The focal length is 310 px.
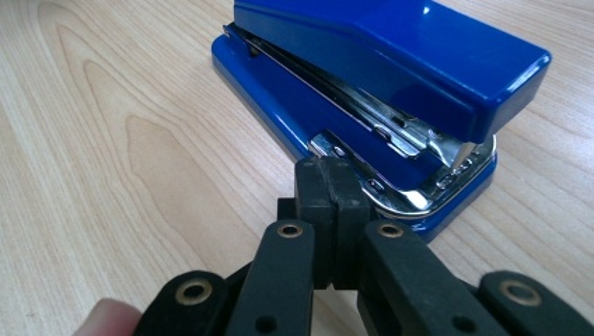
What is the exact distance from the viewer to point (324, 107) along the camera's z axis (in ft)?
0.356

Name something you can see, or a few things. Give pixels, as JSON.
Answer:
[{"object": "stapler", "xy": [378, 84]}]

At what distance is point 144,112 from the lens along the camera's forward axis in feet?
0.481

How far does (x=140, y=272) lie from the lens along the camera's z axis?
10.7 centimetres

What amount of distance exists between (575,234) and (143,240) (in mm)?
147

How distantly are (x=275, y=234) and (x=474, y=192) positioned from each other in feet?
0.242

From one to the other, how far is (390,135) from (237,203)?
0.061m

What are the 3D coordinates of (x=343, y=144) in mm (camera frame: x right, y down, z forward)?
(16, -8, 98)

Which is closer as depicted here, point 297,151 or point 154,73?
point 297,151

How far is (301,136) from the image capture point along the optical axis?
103 mm

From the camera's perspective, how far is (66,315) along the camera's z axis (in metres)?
0.102

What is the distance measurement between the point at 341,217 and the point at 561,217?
82 mm

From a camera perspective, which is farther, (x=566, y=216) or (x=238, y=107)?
(x=238, y=107)

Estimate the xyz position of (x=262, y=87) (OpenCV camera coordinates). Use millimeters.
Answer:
(-14, -35, 131)

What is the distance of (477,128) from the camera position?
63mm

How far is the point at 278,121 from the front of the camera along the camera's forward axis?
0.405ft

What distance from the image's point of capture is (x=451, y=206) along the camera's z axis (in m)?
0.090

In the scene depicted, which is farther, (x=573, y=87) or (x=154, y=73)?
(x=154, y=73)
